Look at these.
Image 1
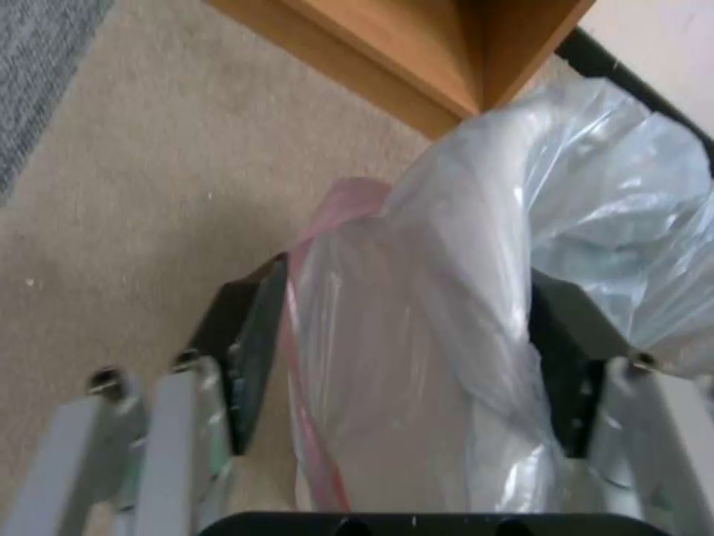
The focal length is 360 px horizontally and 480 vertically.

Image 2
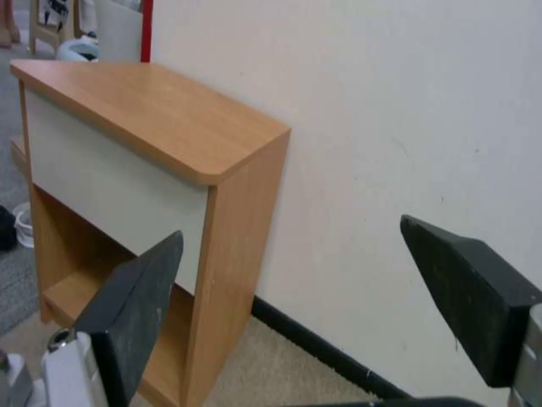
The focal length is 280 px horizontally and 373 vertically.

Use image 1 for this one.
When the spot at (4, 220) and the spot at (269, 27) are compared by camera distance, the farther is the spot at (269, 27).
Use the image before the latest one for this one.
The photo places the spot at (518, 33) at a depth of 43 cm.
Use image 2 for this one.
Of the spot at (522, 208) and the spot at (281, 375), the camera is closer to the spot at (522, 208).
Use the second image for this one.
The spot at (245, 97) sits 69 cm from the camera.
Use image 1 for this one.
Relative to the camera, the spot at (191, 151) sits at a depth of 36 cm.
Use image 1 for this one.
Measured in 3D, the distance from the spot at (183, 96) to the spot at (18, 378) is 23 cm.
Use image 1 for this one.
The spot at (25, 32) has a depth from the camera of 32 cm.
